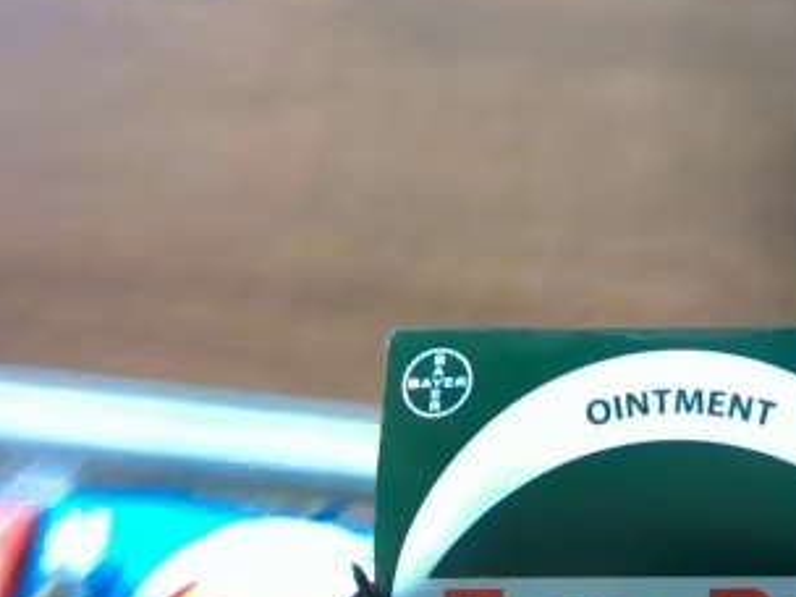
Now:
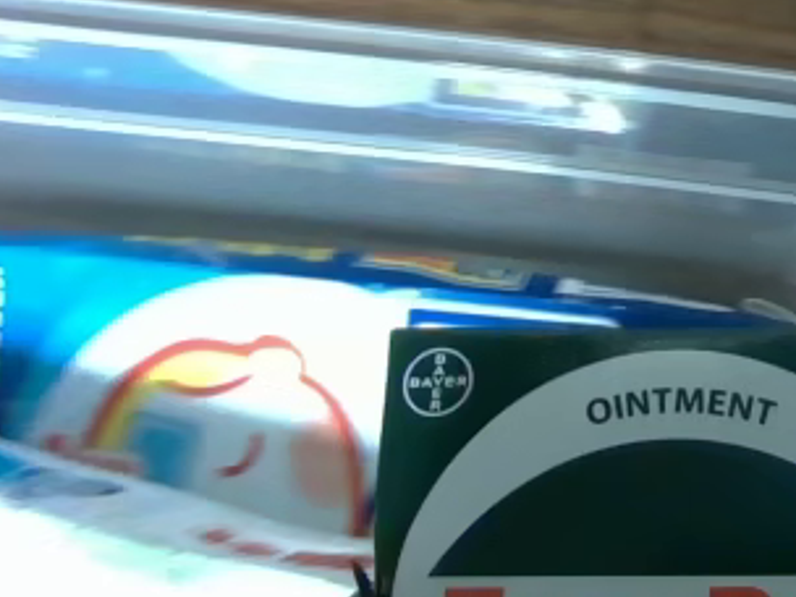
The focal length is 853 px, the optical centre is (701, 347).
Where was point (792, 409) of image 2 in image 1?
moved
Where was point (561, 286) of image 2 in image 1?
hidden
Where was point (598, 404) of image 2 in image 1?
moved
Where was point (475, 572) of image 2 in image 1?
moved
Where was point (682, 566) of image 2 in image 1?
moved
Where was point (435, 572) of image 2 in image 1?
moved
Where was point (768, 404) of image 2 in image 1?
moved
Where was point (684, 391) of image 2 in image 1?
moved
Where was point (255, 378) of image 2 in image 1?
out of view
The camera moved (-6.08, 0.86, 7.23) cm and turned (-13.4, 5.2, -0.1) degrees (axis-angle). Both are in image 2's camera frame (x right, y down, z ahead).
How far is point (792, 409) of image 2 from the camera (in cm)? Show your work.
In image 1: it moved, so can't triangulate
Depth by eye ≈ 8.5 cm
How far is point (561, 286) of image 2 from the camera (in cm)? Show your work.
In image 1: hidden, so can't triangulate
Depth by eye ≈ 17.3 cm
